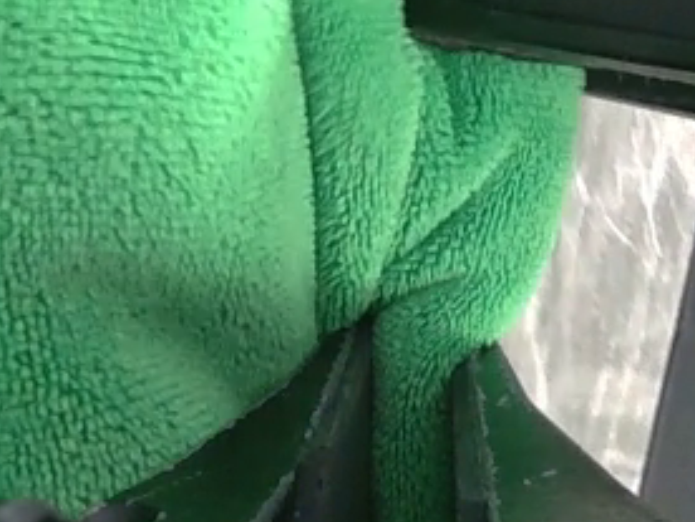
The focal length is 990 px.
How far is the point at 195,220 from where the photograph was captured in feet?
0.357

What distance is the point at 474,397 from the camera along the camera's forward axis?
108mm

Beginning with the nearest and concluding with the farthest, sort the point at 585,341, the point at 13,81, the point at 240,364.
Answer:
the point at 13,81 → the point at 240,364 → the point at 585,341

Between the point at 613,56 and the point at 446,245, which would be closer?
the point at 613,56

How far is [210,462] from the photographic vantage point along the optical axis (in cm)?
9.3

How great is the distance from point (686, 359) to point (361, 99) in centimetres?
24.3

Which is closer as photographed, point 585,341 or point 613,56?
point 613,56

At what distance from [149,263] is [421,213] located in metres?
0.036

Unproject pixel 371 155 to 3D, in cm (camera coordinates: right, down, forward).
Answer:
(0.3, -1.3, 12.1)

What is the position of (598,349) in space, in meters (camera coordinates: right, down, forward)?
(0.069, 0.024, 0.266)

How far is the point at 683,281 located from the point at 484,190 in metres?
0.208

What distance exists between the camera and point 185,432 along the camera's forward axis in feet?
0.383

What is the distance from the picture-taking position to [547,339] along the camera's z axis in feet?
0.780

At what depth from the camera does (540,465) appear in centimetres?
8.9

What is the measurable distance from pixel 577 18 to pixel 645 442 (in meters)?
0.231

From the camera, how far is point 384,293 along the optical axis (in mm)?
131

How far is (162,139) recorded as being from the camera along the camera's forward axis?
0.342 ft
